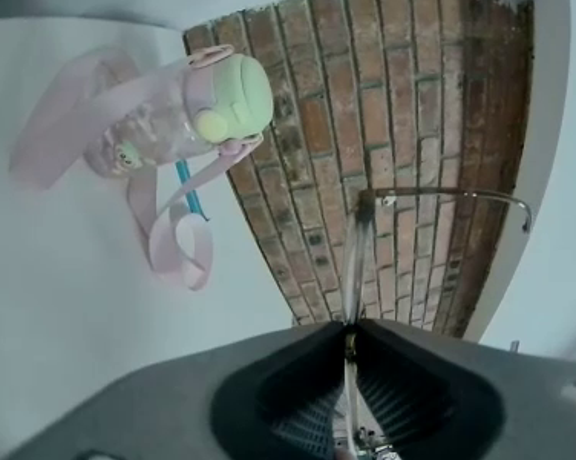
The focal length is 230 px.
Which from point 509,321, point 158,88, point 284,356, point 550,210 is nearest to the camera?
point 284,356

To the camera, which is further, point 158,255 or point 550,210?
point 550,210

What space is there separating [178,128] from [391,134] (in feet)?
1.293

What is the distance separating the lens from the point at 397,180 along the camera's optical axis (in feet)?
1.538

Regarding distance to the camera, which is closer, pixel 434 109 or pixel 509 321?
pixel 434 109

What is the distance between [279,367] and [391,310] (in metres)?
0.849

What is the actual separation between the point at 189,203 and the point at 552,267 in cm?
94.0

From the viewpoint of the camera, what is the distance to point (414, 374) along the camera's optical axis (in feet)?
0.206

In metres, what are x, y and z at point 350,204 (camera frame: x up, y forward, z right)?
(0.058, 0.516, 0.141)

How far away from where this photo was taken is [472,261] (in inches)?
24.07

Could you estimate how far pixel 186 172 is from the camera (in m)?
0.353

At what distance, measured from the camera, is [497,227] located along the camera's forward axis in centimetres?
51.8

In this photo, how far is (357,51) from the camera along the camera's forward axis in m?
0.330

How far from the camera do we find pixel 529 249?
14.83 inches

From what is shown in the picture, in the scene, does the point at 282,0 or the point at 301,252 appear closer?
the point at 282,0

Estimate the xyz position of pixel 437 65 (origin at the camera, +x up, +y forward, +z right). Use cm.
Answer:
(32.1, 31.5, 26.8)

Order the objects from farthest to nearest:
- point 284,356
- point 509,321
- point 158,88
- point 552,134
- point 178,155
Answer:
point 509,321, point 552,134, point 178,155, point 158,88, point 284,356

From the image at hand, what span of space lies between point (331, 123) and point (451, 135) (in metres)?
0.268

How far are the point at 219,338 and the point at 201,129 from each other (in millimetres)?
348

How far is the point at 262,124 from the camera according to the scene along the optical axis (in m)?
0.183

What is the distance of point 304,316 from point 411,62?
0.800 metres

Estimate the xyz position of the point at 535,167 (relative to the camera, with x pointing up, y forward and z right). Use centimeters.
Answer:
(12.9, 29.9, 51.5)

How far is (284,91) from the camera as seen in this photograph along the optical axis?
0.389m
